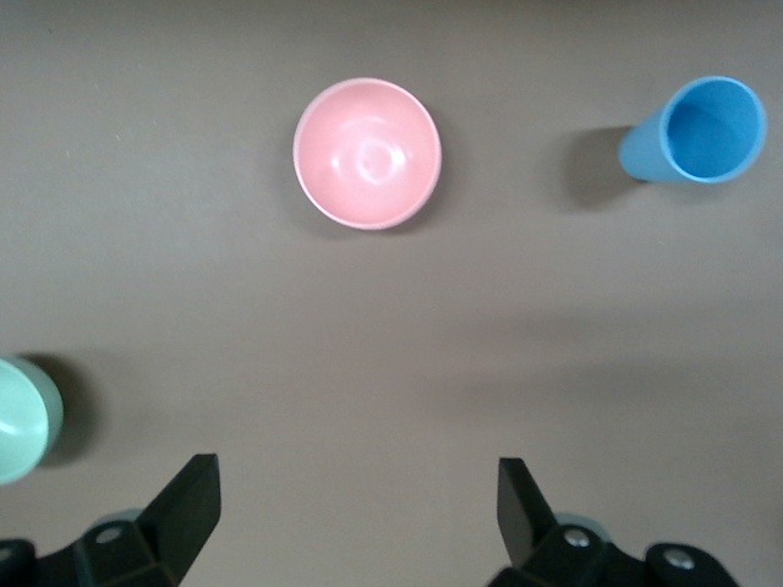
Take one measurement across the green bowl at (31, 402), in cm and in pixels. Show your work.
Physical size ≈ 10.9 cm
Edges: (31, 363), (31, 470)
Size in pixels = 470 - 363 = 107 px
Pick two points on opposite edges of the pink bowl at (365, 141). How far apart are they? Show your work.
Physical size ≈ 13.7 cm
Edges: (294, 154), (441, 154)
Size in pixels = 441 - 294 = 147 px
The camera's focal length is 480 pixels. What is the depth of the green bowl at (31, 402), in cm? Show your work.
Distance from the camera = focal length · physical size / size in pixels = 480 · 10.9 / 107 = 48.9 cm
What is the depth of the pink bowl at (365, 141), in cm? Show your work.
Distance from the camera = focal length · physical size / size in pixels = 480 · 13.7 / 147 = 44.7 cm
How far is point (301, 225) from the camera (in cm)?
50.3
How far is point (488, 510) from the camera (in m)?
0.536
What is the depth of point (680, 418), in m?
0.519
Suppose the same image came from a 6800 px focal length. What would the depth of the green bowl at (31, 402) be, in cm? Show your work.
Distance from the camera = focal length · physical size / size in pixels = 6800 · 10.9 / 107 = 692.7 cm
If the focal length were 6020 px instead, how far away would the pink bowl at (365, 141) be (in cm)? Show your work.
Distance from the camera = focal length · physical size / size in pixels = 6020 · 13.7 / 147 = 561.0 cm
